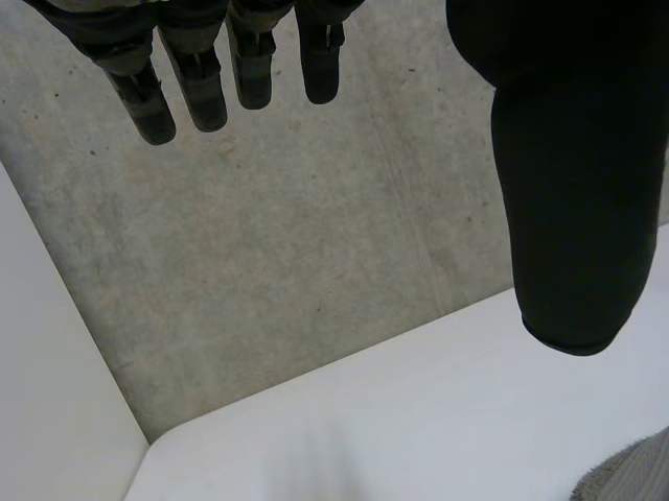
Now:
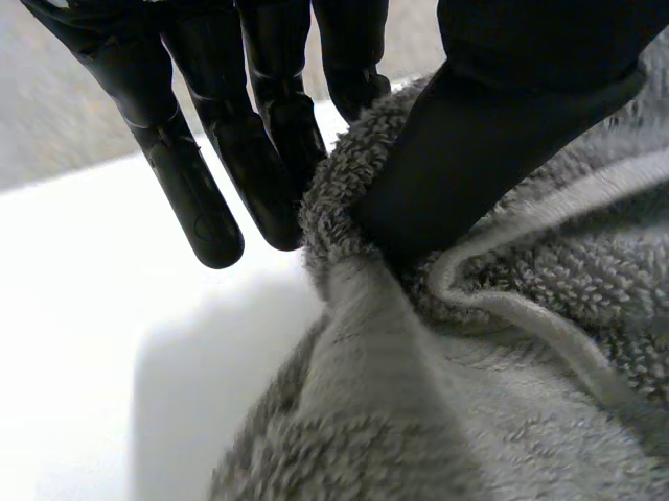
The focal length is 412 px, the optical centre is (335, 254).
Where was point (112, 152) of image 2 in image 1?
[293, 372]
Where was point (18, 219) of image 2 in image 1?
[245, 440]
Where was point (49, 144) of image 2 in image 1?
[255, 371]
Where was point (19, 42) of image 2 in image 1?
[245, 314]
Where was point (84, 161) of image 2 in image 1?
[275, 379]
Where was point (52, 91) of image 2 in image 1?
[260, 339]
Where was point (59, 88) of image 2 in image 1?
[263, 336]
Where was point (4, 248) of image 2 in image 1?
[245, 470]
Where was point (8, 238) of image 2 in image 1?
[244, 459]
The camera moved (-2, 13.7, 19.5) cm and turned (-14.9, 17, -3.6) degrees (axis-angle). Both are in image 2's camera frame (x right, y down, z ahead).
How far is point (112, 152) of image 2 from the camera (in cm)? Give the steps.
Match in image 1: (293, 372)
Lens distortion: small
With the camera's turn undone = (293, 372) rotated by (14.9, -17, 3.6) degrees = (161, 259)
Shift in y = 259 - 152 = 107 px
Pixels from centre = 259 - 254 = 5 px
Depth = (focal length · move down - pixels from centre · move ahead) / shift = (412 · 13.7 - 5 · 19.5) / 107 = (5644.4 - 97.5) / 107 = 5546.9 / 107 = 51.8 cm
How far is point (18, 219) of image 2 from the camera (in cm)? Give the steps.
Match in image 1: (245, 440)
Lens distortion: small
With the camera's turn undone = (245, 440) rotated by (14.9, -17, 3.6) degrees = (108, 326)
Shift in y = 326 - 219 = 107 px
Pixels from centre = 326 - 254 = 72 px
Depth = (focal length · move down - pixels from centre · move ahead) / shift = (412 · 13.7 - 72 · 19.5) / 107 = (5644.4 - 1404) / 107 = 4240.4 / 107 = 39.6 cm
